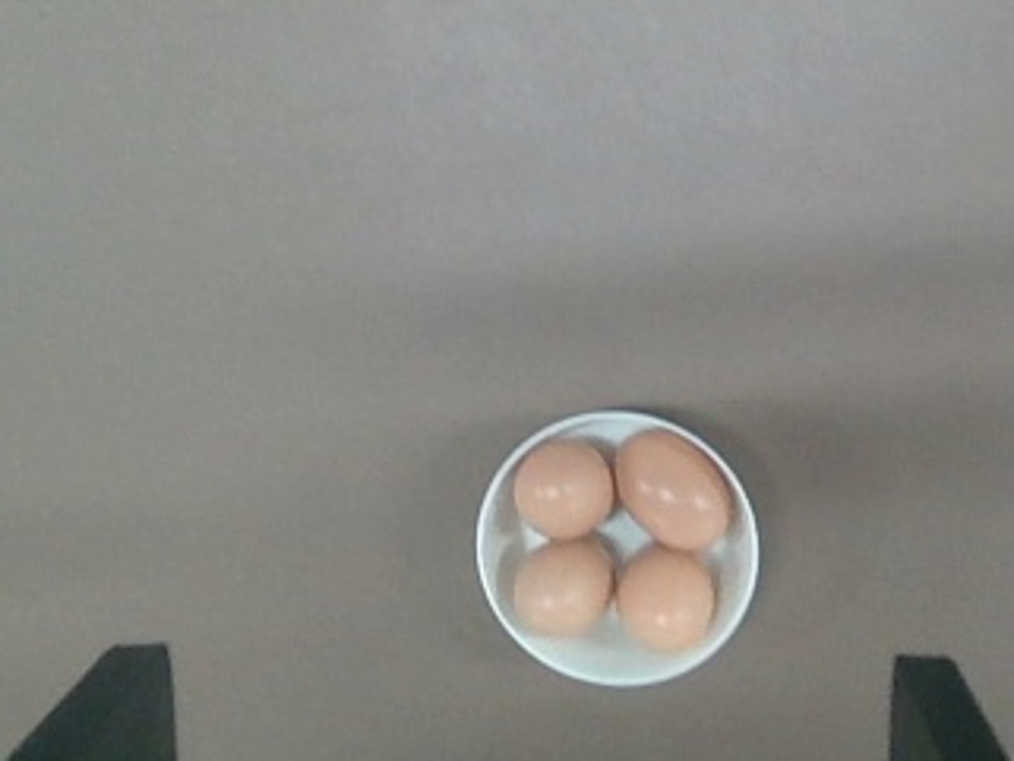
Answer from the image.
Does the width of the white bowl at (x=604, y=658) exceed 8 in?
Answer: No.
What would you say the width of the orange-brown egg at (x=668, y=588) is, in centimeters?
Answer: 4.0 cm.
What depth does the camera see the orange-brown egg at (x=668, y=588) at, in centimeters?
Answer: 51.7 cm.
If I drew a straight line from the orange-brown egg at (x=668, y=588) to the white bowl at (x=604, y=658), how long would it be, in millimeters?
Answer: 45 mm.
